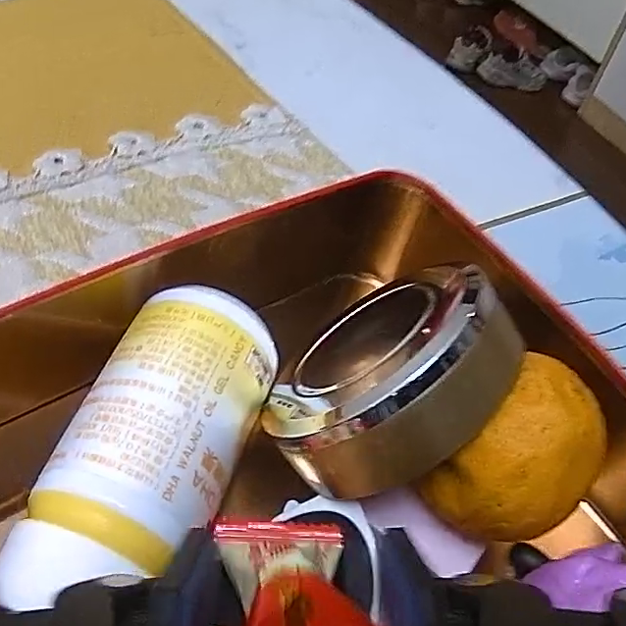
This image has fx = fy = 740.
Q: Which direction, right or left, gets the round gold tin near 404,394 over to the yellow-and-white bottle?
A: left
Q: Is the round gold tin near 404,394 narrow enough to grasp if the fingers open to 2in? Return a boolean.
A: false
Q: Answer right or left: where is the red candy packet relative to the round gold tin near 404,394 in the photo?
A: left
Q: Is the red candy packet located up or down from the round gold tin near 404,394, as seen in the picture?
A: down
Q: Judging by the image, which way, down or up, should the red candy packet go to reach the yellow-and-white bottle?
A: up
